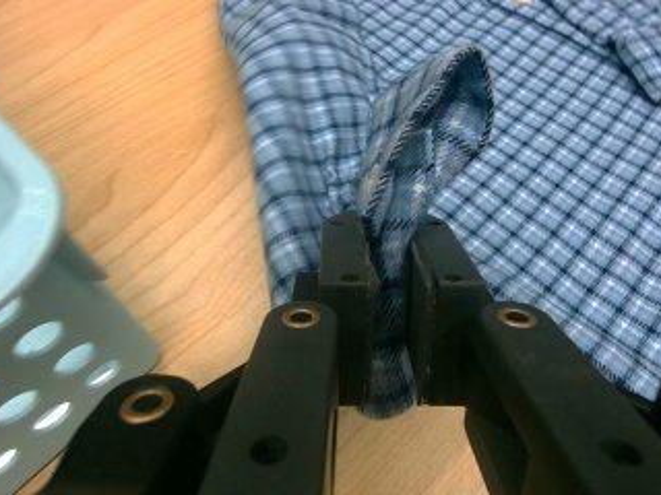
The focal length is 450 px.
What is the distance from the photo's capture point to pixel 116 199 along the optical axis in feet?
0.607

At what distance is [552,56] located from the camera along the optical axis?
22.8 centimetres

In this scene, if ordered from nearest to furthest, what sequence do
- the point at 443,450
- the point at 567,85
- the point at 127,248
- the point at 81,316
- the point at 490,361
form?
the point at 490,361 < the point at 81,316 < the point at 443,450 < the point at 127,248 < the point at 567,85

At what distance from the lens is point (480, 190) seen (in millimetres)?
186

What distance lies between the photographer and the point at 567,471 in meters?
0.048

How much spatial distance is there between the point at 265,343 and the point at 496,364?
0.035 m

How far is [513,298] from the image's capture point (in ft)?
0.525

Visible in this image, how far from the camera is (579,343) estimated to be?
0.151 meters

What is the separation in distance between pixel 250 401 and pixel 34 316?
65 mm

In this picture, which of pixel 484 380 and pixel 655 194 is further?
pixel 655 194

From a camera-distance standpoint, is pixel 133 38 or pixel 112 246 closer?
pixel 112 246

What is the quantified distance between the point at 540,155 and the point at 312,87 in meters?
0.105

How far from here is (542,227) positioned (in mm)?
176

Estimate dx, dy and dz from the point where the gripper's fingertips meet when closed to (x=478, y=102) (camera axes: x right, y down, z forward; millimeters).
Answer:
(21, -36, -8)

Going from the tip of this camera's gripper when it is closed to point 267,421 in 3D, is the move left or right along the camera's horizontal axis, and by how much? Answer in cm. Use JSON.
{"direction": "left", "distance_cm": 2.1}

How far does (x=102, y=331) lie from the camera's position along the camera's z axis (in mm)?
119

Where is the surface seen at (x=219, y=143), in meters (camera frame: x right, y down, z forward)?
(-0.049, -0.046, 0.201)

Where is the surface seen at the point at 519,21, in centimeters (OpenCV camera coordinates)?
(10.4, -12.5, 24.3)

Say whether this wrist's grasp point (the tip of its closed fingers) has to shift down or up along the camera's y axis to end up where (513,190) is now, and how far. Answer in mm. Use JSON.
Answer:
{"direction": "up", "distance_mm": 26}

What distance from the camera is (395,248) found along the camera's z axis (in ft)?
0.332

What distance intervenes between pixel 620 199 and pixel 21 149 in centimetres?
20.5

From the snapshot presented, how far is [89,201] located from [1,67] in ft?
0.351

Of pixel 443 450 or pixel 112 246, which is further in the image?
pixel 112 246

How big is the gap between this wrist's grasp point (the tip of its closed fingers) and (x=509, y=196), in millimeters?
98

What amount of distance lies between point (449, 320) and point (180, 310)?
4.26 inches

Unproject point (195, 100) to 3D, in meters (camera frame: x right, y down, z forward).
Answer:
(-0.064, -0.070, 0.215)

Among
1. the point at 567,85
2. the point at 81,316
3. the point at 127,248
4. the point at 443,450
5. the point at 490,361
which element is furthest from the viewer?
the point at 567,85
